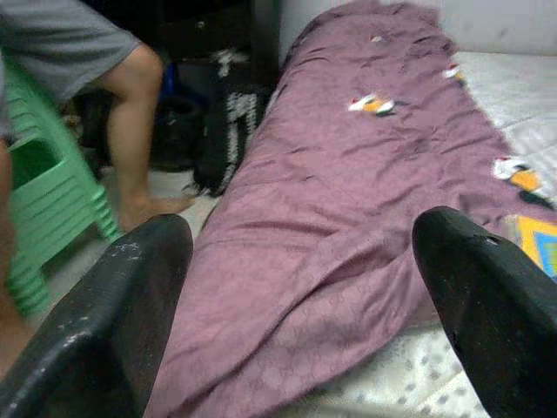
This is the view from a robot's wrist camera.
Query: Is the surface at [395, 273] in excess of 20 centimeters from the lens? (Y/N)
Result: Y
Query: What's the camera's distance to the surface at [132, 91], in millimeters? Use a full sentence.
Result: The surface at [132, 91] lies at roughly 854 millimeters from the camera.
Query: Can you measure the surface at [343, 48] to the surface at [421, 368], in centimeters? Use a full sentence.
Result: The vector from the surface at [343, 48] to the surface at [421, 368] has a length of 94.8 centimeters.
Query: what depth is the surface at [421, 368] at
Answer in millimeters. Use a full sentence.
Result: The surface at [421, 368] has a depth from the camera of 300 millimeters.
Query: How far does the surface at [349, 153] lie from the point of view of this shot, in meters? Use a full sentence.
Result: The camera is separated from the surface at [349, 153] by 0.570 meters.
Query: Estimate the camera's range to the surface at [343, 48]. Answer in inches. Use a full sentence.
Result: In camera coordinates, the surface at [343, 48] has a depth of 40.4 inches.
